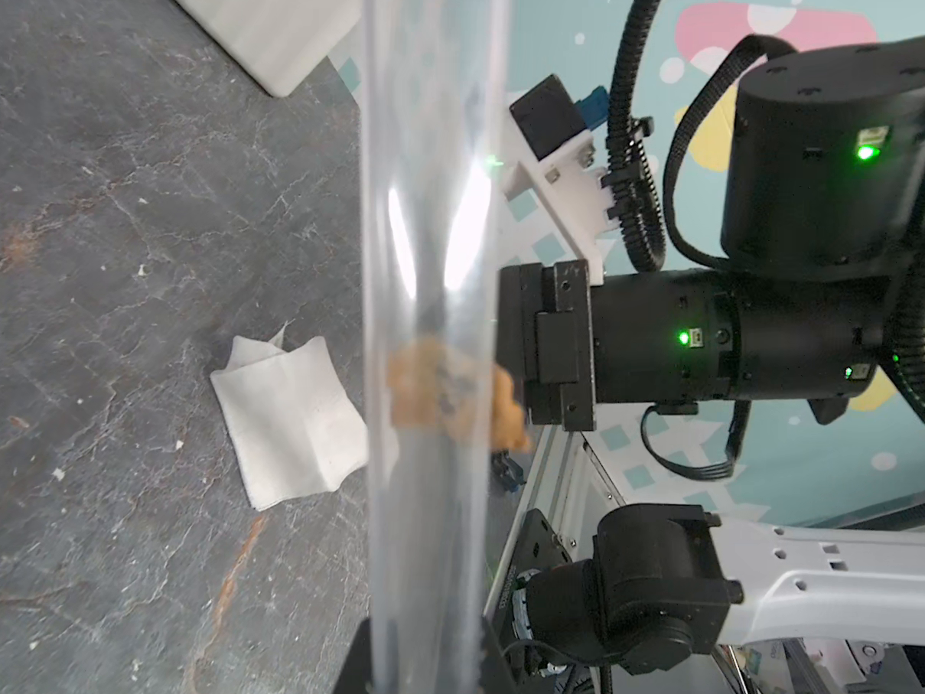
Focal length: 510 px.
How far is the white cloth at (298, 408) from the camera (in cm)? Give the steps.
Actual size ≈ 6.5 cm
Opposite edges: (228, 431), (345, 394)
Apparent size = sqrt((345 - 228)^2 + (431 - 394)^2) = 123 px
Depth = focal length * actual size / apparent size = 510 * 6.5 / 123 = 27.0 cm
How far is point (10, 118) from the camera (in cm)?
25.9
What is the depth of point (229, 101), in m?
0.406
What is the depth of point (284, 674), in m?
0.245
